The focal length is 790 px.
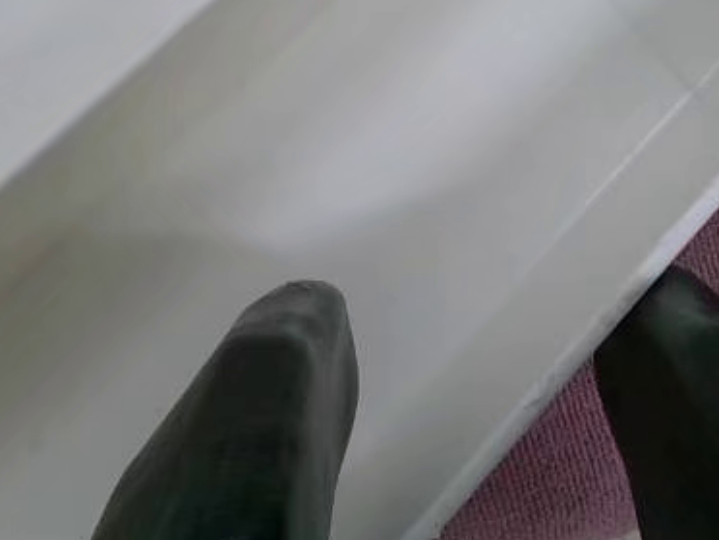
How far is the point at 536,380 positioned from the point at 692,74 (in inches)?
3.46

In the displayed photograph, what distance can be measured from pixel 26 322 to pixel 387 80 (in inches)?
3.08

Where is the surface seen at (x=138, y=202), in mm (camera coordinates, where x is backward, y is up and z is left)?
(-143, 12, 39)

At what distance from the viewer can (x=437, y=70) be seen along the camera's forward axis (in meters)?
0.150

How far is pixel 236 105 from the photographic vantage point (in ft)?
0.484

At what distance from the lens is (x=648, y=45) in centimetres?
14.8

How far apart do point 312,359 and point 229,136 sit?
8.1 cm

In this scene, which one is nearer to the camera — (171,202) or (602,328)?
(602,328)

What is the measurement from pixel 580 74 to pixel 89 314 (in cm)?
10.0

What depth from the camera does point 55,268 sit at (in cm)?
14.2

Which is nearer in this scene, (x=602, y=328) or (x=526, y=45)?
(x=602, y=328)

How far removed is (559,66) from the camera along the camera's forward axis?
14.8cm

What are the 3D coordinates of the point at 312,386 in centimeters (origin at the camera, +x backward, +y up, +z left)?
(-7.3, -1.0, 0.4)

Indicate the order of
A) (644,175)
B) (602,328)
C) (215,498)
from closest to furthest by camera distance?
(215,498), (602,328), (644,175)

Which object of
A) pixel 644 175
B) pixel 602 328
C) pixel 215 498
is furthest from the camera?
pixel 644 175

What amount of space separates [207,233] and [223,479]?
0.275 ft

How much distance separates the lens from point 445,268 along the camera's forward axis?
0.445 feet

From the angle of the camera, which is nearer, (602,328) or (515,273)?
(602,328)

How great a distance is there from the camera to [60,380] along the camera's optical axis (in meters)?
0.137

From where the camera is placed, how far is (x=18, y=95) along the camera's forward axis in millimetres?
150

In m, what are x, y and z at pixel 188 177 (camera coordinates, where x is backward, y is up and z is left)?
(-0.145, 0.017, 0.031)

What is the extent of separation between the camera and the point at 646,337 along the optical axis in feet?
0.257
